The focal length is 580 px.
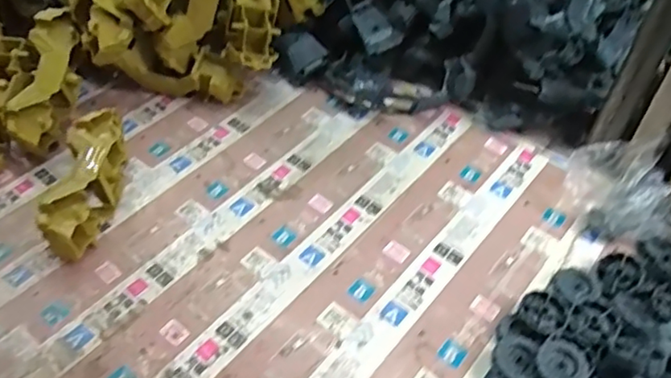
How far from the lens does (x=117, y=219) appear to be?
57.7 centimetres

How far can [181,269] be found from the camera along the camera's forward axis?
53.6 centimetres

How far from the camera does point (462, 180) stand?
1.996 ft

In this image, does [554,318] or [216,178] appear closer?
[554,318]

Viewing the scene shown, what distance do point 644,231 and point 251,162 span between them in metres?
0.396

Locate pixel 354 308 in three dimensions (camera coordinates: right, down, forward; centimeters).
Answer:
(1.7, 10.5, 50.7)

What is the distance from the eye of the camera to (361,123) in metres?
0.675

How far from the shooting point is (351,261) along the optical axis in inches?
21.26

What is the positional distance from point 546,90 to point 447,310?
25.6 cm

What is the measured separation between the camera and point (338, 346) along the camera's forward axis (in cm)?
48.2

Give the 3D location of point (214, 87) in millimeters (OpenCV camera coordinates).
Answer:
(-142, -119, 674)

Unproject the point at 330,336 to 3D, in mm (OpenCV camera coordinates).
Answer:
(-4, 125, 489)

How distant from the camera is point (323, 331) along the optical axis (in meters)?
0.492

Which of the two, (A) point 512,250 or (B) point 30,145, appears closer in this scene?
(A) point 512,250

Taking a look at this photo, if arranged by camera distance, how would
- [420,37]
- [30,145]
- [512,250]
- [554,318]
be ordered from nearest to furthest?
[554,318] < [512,250] < [30,145] < [420,37]

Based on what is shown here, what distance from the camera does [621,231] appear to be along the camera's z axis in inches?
21.08

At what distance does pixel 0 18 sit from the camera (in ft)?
2.571

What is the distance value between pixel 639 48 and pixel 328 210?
32.6 cm

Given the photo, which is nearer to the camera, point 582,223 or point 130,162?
point 582,223

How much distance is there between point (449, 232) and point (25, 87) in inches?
18.80

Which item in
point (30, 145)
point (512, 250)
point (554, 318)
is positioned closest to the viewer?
point (554, 318)

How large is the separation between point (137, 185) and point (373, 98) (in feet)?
0.903
